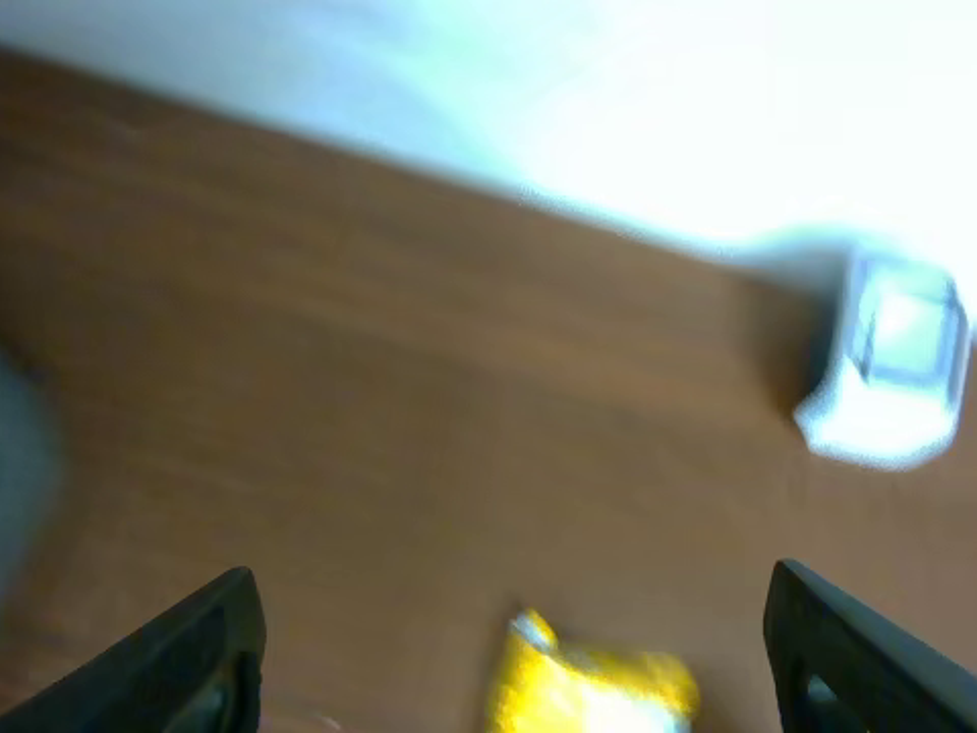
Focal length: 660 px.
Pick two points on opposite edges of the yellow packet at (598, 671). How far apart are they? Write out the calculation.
True span ≈ 12.1 cm
Opposite edges: (499, 671), (686, 671)
Apparent span = 686 - 499 = 187 px
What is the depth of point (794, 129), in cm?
42.5
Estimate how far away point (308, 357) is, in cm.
45.6
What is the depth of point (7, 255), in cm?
44.5
